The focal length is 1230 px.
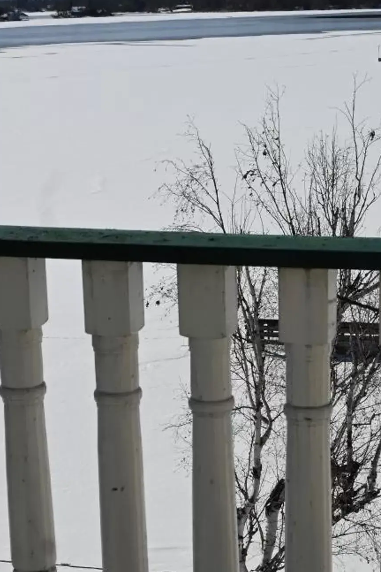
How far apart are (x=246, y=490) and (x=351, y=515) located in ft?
5.31

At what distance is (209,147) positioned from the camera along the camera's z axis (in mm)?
25722

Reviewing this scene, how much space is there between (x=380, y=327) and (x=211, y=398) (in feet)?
0.96

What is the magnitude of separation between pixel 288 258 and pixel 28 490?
580 millimetres

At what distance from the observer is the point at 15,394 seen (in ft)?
6.14

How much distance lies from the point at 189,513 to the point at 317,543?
14599 millimetres

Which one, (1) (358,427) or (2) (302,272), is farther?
(1) (358,427)

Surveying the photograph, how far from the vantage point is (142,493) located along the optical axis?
1897 mm

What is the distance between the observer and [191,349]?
1808 millimetres

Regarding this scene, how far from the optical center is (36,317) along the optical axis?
1.86 meters

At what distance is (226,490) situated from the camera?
5.92 feet

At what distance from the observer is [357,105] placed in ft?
151

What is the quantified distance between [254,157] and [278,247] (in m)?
21.7

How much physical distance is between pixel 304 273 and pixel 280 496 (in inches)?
455

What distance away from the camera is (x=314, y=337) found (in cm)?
169

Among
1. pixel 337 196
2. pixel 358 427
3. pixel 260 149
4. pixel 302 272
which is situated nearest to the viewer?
pixel 302 272

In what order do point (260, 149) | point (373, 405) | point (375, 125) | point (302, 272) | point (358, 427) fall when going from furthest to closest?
point (375, 125) → point (260, 149) → point (373, 405) → point (358, 427) → point (302, 272)

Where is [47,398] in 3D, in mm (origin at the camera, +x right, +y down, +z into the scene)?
(-2280, 1803, 19672)

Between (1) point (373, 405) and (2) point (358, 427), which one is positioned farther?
(1) point (373, 405)

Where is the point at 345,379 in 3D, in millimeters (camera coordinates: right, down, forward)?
(2125, 1283, 16734)

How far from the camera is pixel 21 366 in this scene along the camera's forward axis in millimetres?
1863

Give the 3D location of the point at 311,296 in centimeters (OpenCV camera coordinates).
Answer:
(17, 1, 168)
